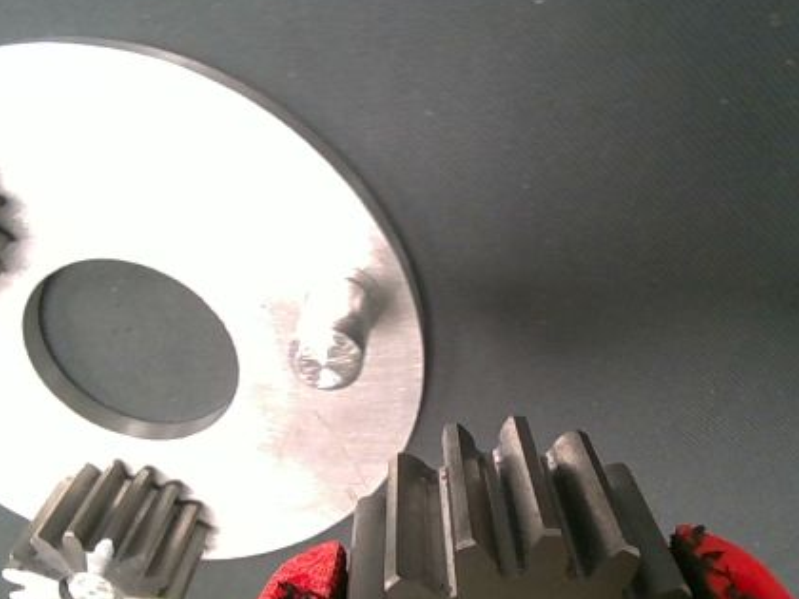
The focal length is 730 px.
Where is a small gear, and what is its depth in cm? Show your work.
Pixel: (103, 561)
Edge pixels: (32, 520), (186, 584)
Size in the image = sqrt((186 - 32)^2 + (584 - 520)^2) = 167 px
True size ≈ 4.0 cm
Depth = focal length * true size / size in the image = 730 * 4.0 / 167 = 17.5 cm
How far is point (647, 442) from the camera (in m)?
0.183
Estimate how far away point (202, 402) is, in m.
0.182
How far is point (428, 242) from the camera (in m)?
0.157
